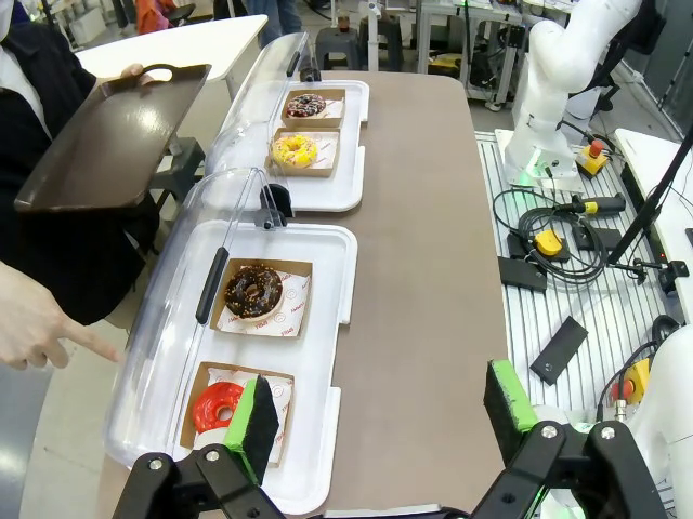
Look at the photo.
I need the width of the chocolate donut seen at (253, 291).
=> 0.090 metres
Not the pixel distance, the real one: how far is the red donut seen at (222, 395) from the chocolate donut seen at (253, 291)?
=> 0.172 metres
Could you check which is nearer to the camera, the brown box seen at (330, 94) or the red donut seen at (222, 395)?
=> The red donut
